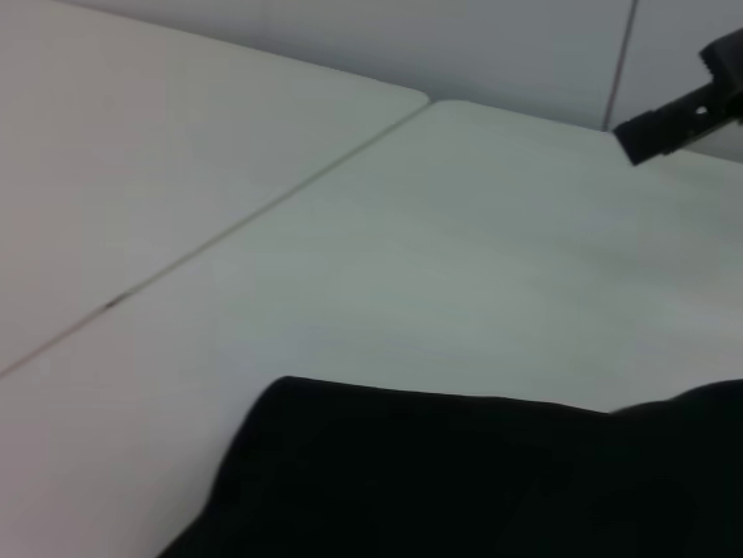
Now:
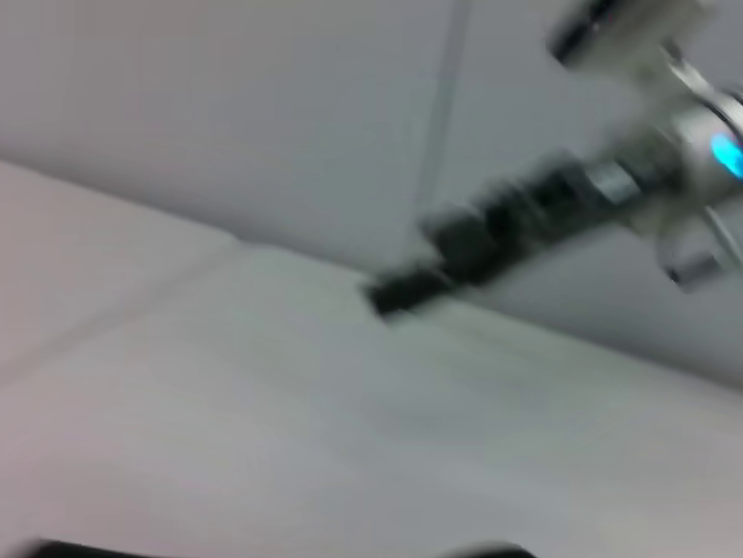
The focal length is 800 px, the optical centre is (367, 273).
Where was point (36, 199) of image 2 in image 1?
[214, 64]
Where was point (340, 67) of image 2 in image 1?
out of view
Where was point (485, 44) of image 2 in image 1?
out of view
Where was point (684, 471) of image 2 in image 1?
out of view
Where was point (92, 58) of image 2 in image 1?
out of view
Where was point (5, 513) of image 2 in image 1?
[238, 357]
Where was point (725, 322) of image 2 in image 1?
out of view
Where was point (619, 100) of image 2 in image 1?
out of view
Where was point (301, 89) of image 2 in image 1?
out of view
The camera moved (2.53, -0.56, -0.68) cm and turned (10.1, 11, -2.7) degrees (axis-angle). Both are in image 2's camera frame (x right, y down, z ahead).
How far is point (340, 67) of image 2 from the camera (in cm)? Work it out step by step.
Match in image 1: out of view, so can't triangulate
Estimated depth ≈ 79.4 cm
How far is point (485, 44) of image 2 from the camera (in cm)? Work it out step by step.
Match in image 1: out of view, so can't triangulate
Estimated depth ≈ 75.1 cm
